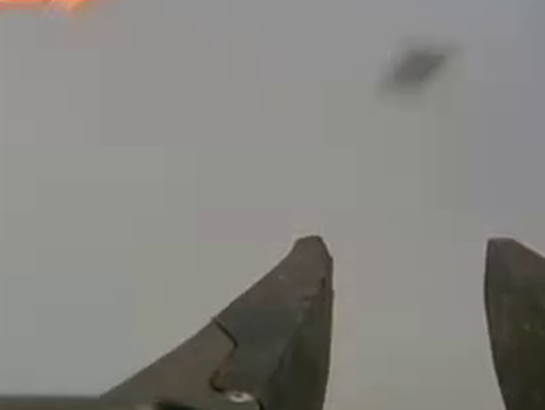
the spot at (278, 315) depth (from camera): 7.7 cm
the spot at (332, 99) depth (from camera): 36.6 cm
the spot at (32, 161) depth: 36.0 cm
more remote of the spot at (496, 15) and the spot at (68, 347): The spot at (496, 15)
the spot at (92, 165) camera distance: 35.5 cm
